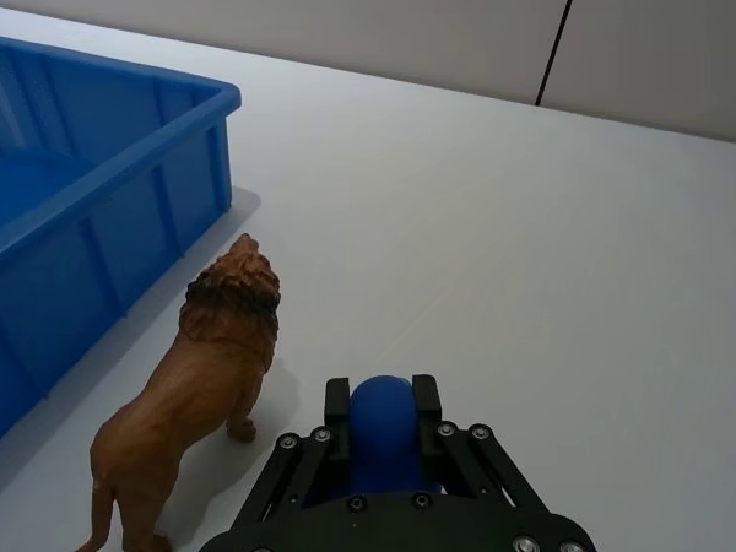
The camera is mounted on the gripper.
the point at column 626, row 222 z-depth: 13.3 inches
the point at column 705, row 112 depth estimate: 18.0 inches
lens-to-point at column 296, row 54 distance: 20.5 inches
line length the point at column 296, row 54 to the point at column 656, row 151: 14.7 inches
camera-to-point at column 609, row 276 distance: 11.4 inches
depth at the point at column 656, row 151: 16.8 inches
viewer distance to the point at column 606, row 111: 18.8 inches
